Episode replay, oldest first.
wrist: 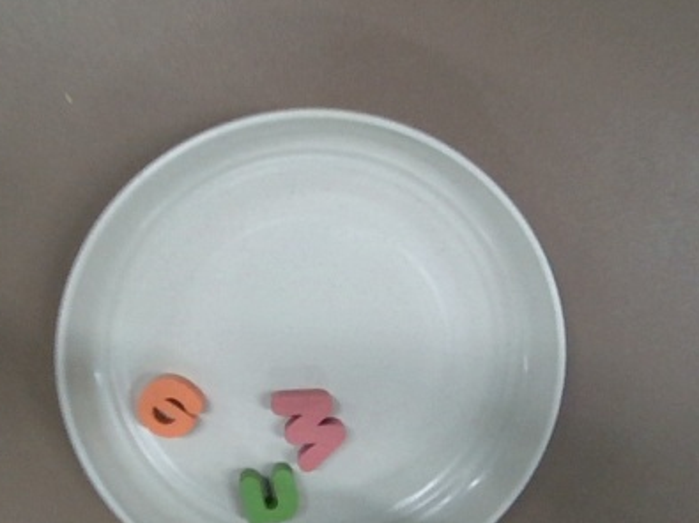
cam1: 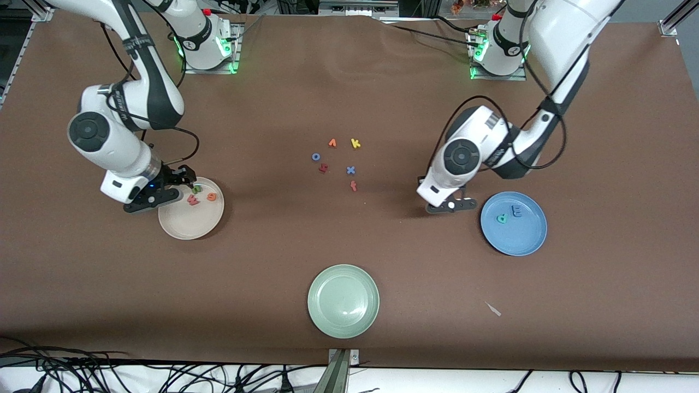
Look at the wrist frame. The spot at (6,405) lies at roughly two hundred eighty-three millimetres from the camera.
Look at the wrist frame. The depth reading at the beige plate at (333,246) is two hundred seventy-eight millimetres.
